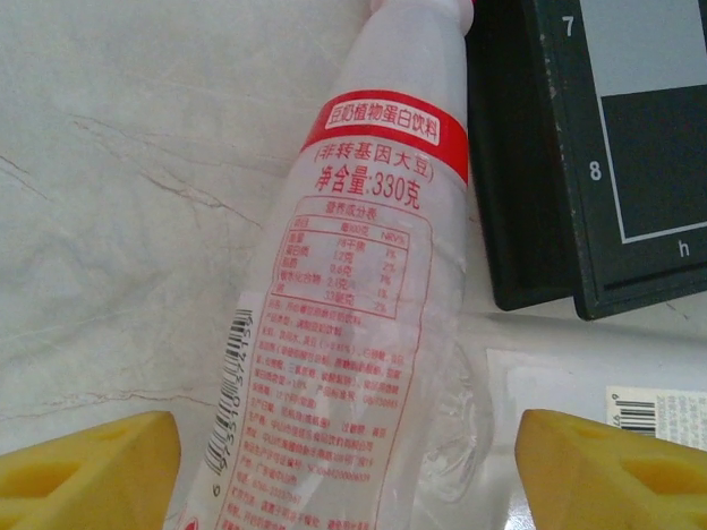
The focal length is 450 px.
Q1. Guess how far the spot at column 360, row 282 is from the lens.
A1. 9.3 centimetres

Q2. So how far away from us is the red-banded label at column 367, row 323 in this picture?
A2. 9.0 centimetres

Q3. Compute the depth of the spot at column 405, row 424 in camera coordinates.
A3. 8.6 centimetres

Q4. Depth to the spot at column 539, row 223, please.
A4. 13.0 centimetres

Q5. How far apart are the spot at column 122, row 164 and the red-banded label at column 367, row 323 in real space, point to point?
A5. 9.1 centimetres

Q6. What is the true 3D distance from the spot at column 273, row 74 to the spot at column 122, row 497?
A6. 12.2 centimetres

